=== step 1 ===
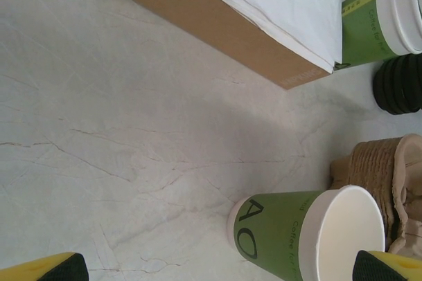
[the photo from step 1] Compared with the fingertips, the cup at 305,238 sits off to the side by 5.5 cm right.
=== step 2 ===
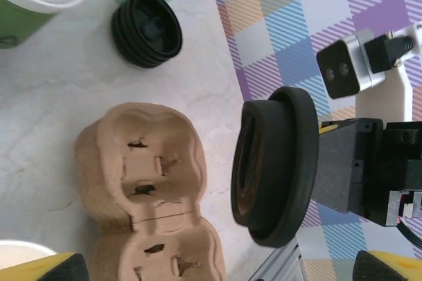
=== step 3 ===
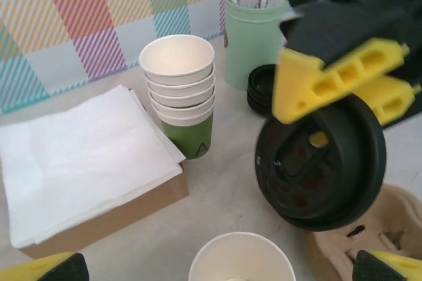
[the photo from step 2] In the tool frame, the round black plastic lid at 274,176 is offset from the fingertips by 2.5 cm right, 1.2 cm up and 4.1 cm forward.
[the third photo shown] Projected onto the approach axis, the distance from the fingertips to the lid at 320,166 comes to 6.4 cm.
